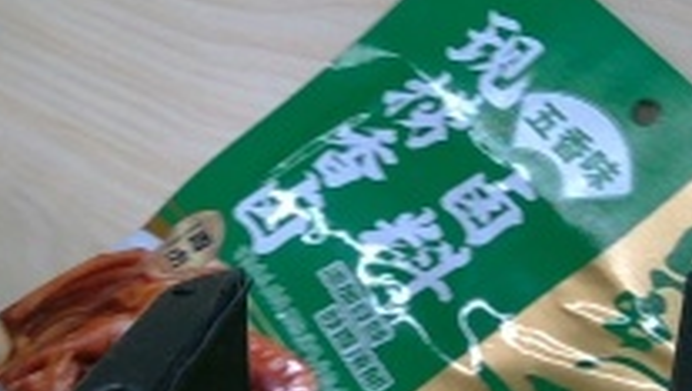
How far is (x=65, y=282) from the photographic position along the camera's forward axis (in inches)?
9.05

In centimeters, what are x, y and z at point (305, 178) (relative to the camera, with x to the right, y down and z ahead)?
(-1.1, -0.4, 21.2)

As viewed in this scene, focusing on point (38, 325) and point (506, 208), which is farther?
point (38, 325)

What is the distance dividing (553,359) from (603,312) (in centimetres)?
1.7

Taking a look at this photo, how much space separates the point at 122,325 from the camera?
0.671 feet

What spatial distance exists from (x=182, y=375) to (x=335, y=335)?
0.378 feet

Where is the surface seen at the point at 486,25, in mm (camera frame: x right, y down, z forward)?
(42, -50, 219)

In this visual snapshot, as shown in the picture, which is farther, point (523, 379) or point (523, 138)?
point (523, 138)

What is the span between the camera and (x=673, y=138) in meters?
0.187

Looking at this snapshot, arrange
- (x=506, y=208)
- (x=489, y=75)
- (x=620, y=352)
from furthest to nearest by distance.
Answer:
(x=489, y=75), (x=506, y=208), (x=620, y=352)

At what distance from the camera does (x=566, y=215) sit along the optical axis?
0.188 m

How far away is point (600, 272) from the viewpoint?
178 mm

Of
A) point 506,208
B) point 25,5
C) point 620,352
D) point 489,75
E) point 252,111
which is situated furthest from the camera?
point 25,5

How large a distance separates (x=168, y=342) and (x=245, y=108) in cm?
17.2

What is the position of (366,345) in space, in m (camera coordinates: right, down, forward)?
(0.005, 0.039, 0.184)

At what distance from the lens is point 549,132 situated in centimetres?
20.0

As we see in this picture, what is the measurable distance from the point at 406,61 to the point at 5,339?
0.486ft

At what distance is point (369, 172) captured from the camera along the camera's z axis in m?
0.208

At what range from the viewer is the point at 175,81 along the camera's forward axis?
0.260m

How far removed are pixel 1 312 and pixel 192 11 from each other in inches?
4.85

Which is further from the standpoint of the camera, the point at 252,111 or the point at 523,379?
the point at 252,111

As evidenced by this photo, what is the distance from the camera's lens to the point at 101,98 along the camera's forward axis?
26.7 centimetres

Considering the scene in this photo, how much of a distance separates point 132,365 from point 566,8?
6.90 inches
